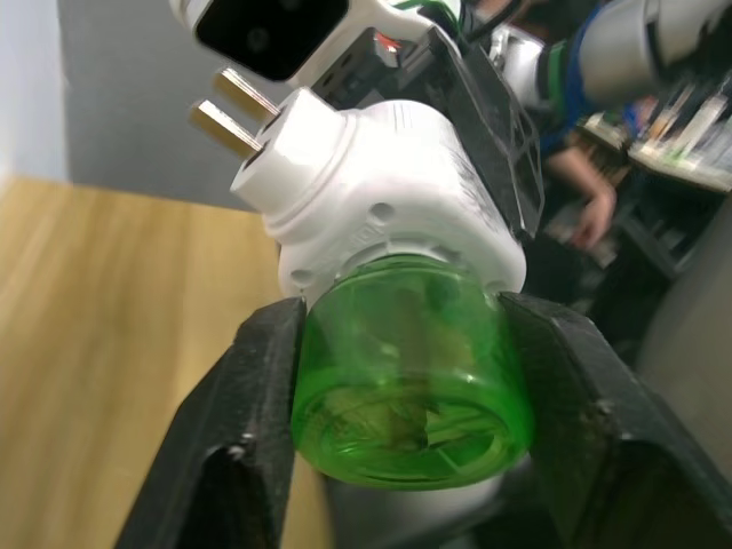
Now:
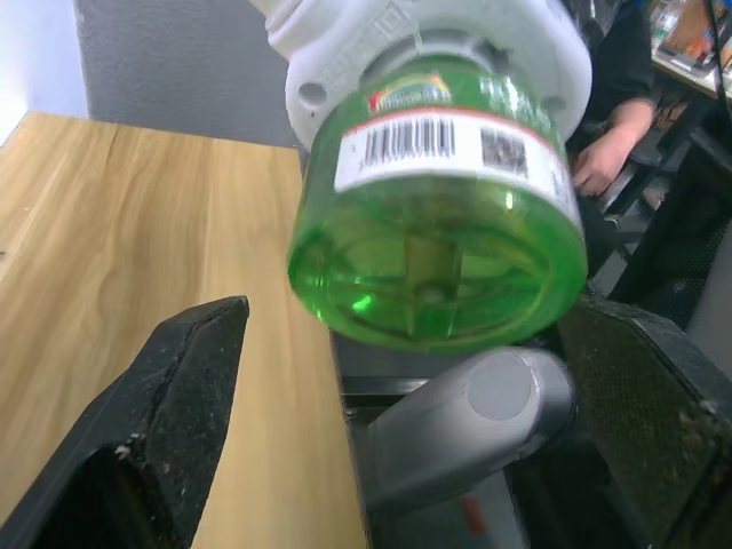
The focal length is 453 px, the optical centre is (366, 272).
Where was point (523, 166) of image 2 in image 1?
moved
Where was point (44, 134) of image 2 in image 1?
[27, 199]
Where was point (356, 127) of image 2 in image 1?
moved
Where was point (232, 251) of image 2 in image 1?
[212, 319]
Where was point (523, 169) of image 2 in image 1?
moved
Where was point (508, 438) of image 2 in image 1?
[471, 502]
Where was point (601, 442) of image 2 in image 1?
on the gripper
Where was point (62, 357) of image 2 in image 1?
[44, 430]
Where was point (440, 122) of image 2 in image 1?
moved
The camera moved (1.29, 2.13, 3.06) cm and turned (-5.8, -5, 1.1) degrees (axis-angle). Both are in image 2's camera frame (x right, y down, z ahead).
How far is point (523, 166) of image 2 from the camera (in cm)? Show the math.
Match in image 1: it moved, so can't triangulate
Estimated depth ≈ 7.0 cm
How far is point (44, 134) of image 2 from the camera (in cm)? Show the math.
Match in image 1: (27, 199)
Lens distortion: small
With the camera's turn undone = (27, 199) rotated by (5.8, 5, -1.1) degrees = (77, 163)
Parallax in x = 77 − 44 = 33 px
Pixels from centre = 77 − 366 = -289 px
Depth = (focal length × move right − pixels from centre × move ahead) / parallax = (453 × 1.29 − (-289) × 3.06) / 33 = (584.37 − (-884.34)) / 33 = 1468.71 / 33 = 44.5 cm
